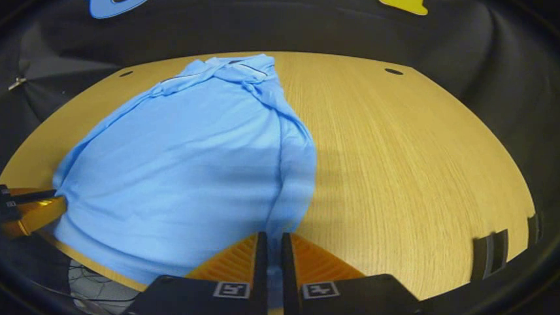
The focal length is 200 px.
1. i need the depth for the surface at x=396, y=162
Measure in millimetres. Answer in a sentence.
The camera is separated from the surface at x=396, y=162 by 207mm.
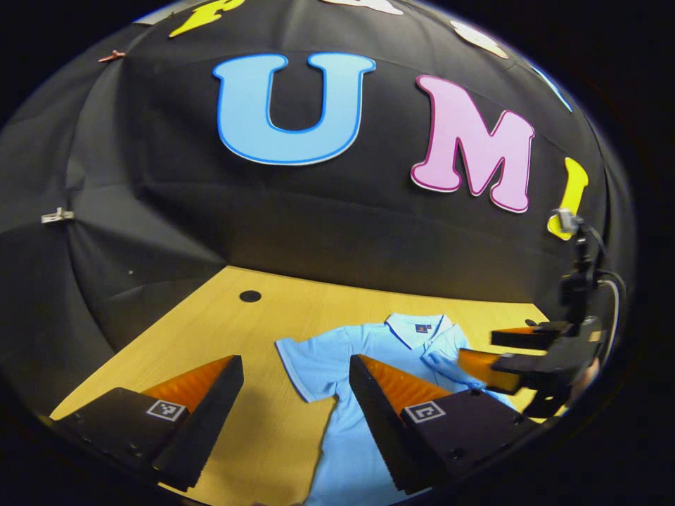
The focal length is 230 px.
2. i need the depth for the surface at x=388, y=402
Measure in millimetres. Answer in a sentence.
The camera is separated from the surface at x=388, y=402 by 82mm.
